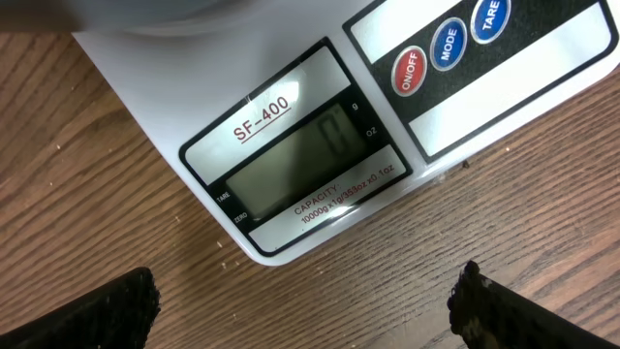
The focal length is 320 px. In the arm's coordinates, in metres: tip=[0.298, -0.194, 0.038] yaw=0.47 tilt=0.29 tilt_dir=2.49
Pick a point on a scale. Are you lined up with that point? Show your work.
Scale: pixel (308, 108)
Spot straight below the gripper: (318, 244)
Offset right in the picture ≈ -0.003 m
Offset up in the picture ≈ 0.053 m
Picture right, in the arm's axes = (cos(yaw), sin(yaw)) = (cos(0.47), sin(0.47)) = (0.892, 0.453)
Picture up, in the arm's axes = (-sin(yaw), cos(yaw)) = (-0.453, 0.892)
Move = offset right · picture right + offset up · picture up = -0.003 · (0.892, 0.453) + 0.053 · (-0.453, 0.892) = (-0.027, 0.046) m
Target = tip + move = (0.298, -0.194) + (-0.027, 0.046) = (0.271, -0.148) m
Distance to move = √((-0.027)² + 0.046²) = 0.053 m
Lined up (within 0.02 m)? 0.053 ≥ 0.02, so no
